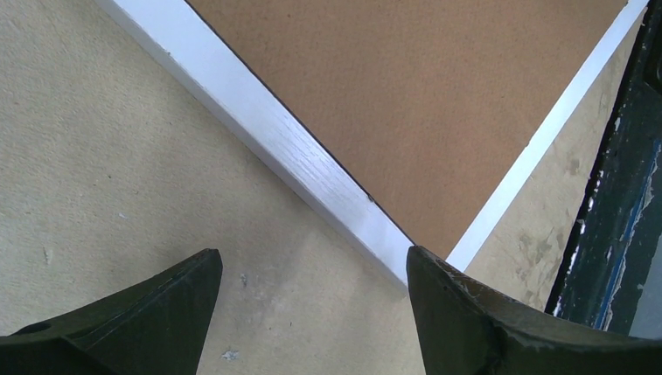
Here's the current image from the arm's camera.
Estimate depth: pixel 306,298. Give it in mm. 192 millimeters.
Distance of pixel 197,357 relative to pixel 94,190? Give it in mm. 76 millimeters.
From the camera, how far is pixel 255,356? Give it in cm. 18.3 centimeters.
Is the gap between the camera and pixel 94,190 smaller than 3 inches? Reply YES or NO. NO.
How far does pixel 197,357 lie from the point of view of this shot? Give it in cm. 12.0 centimeters.
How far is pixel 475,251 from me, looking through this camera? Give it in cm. 20.8 centimeters.
